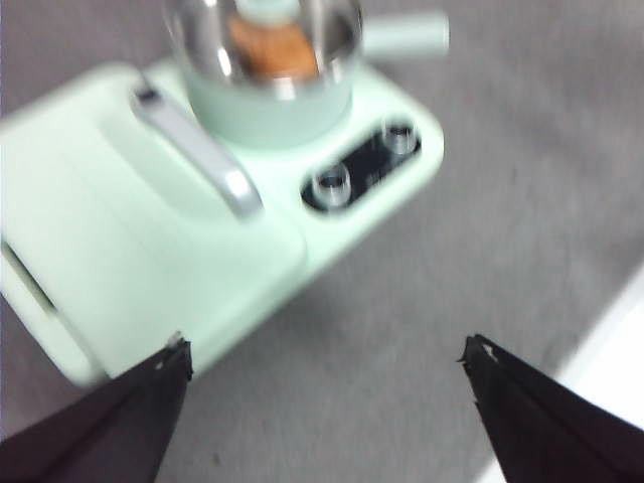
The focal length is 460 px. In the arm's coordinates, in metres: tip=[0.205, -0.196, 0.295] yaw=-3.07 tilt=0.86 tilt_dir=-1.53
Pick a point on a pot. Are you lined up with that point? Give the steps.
Pot: at (266, 106)
Spot straight below the gripper: (323, 446)
Offset right in the image: about -0.044 m
Offset up in the image: about 0.224 m
Image right, in the arm's axes = (cos(yaw), sin(yaw)) = (cos(-3.07), sin(-3.07)) = (-0.997, -0.072)
Image up, in the arm's axes = (-sin(yaw), cos(yaw)) = (0.072, -0.997)
Move = offset right * image right + offset up * image up = -0.044 * (-0.997, -0.072) + 0.224 * (0.072, -0.997) = (0.060, -0.220) m
New position = tip + move = (0.205, -0.196) + (0.060, -0.220) = (0.265, -0.416) m
Distance to move = sqrt(0.060^2 + (-0.220)^2) = 0.228 m
Lined up (within 0.02 m)? 0.228 >= 0.02, so no
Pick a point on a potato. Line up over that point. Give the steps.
Potato: at (270, 48)
Spot straight below the gripper: (323, 446)
Offset right in the image: about -0.044 m
Offset up in the image: about 0.284 m
Image right, in the arm's axes = (cos(yaw), sin(yaw)) = (cos(-3.07), sin(-3.07)) = (-0.997, -0.072)
Image up, in the arm's axes = (-sin(yaw), cos(yaw)) = (0.072, -0.997)
Move = offset right * image right + offset up * image up = -0.044 * (-0.997, -0.072) + 0.284 * (0.072, -0.997) = (0.064, -0.280) m
New position = tip + move = (0.205, -0.196) + (0.064, -0.280) = (0.269, -0.476) m
Distance to move = sqrt(0.064^2 + (-0.280)^2) = 0.287 m
Lined up to begin with (within 0.02 m)? 0.287 >= 0.02, so no
